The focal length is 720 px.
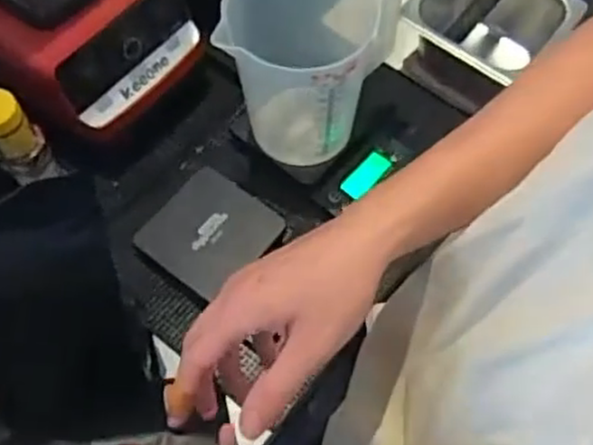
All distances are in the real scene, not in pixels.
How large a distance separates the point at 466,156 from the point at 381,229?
0.231 feet

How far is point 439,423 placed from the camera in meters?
0.46

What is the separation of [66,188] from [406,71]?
0.51 meters

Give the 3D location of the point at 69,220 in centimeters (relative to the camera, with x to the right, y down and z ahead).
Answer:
(-16.7, -0.2, 53.9)

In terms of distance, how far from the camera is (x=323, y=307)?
0.44m

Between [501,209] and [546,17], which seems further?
[546,17]

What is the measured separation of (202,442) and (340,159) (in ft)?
1.44

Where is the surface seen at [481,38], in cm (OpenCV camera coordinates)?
(23.8, -23.7, 91.9)

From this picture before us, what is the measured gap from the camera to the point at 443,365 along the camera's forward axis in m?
0.46

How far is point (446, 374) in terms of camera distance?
1.492ft

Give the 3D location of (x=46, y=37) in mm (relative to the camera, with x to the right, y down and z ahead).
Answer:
(-254, -188, 747)

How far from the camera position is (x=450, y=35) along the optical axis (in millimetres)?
846

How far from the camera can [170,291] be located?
0.79 meters

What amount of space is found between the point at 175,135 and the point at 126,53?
137mm

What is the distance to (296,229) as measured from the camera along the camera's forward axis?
2.658 ft

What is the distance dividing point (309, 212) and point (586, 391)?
0.53 m

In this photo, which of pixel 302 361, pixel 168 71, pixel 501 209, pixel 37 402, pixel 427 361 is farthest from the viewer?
pixel 168 71

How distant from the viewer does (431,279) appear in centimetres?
47.3

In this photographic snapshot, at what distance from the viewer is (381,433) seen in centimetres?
53.7

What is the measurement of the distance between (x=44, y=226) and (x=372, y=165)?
0.41 m

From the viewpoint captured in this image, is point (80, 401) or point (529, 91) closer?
point (529, 91)

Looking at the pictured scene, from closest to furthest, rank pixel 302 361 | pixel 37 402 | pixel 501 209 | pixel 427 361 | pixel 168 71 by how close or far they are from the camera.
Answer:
1. pixel 501 209
2. pixel 302 361
3. pixel 427 361
4. pixel 37 402
5. pixel 168 71

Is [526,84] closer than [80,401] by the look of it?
Yes
